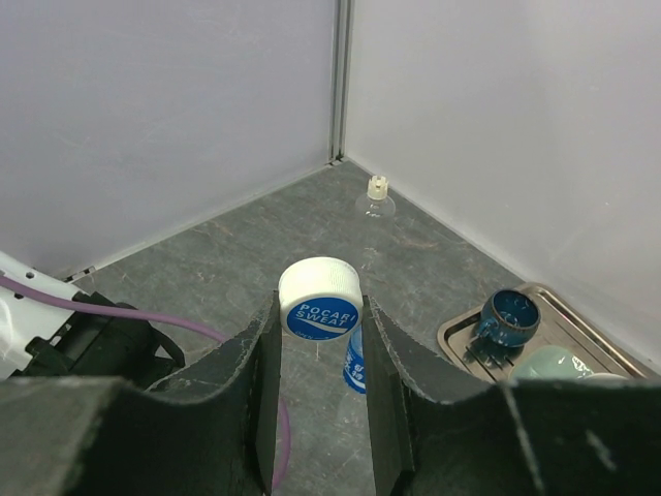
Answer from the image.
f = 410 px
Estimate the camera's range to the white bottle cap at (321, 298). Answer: Around 12.9 centimeters
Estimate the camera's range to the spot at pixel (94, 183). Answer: Around 72.8 centimeters
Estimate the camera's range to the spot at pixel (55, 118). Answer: Around 63.1 centimeters
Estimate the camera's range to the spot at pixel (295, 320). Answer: Around 13.5 centimeters
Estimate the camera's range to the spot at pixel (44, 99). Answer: Around 60.9 centimeters
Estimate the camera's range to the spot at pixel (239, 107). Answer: Around 83.2 centimeters
